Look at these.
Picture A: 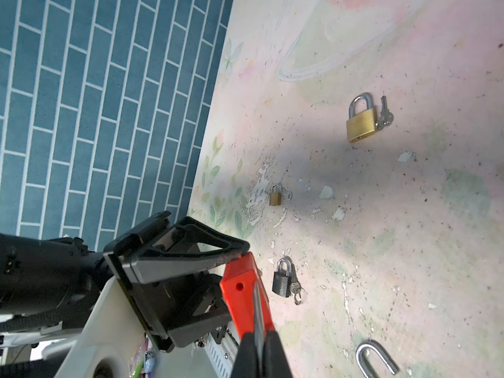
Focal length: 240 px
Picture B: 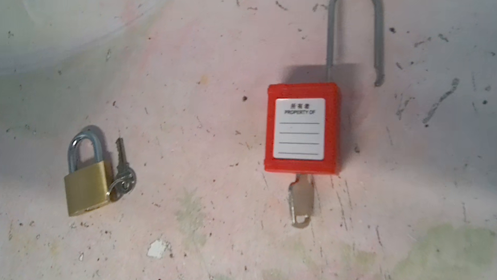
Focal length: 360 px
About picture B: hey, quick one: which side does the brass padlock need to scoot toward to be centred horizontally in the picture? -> right
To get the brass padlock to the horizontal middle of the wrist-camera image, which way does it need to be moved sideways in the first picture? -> left
